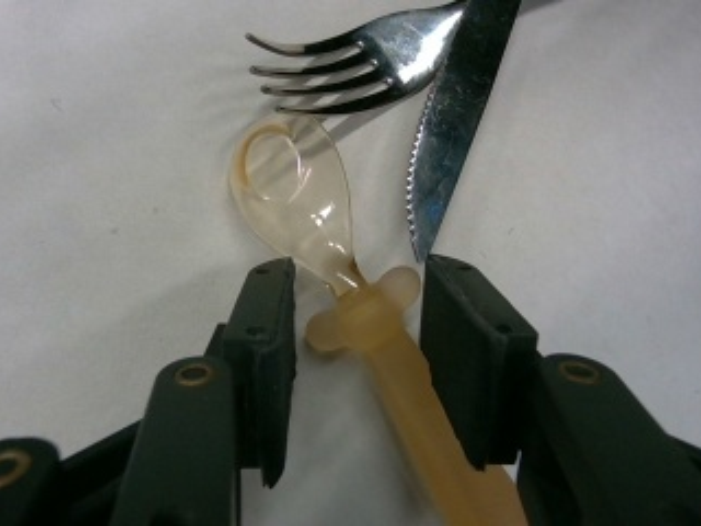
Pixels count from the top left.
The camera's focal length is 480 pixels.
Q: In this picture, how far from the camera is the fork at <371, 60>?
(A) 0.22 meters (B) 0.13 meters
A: B
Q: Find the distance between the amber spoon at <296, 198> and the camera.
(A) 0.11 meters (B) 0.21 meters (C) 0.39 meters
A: A
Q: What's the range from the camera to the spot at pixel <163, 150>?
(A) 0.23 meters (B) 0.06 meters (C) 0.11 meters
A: C
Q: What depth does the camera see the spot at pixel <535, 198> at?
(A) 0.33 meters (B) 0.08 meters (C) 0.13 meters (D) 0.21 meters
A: C
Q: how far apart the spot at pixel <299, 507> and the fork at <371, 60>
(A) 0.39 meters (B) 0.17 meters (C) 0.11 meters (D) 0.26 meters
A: C
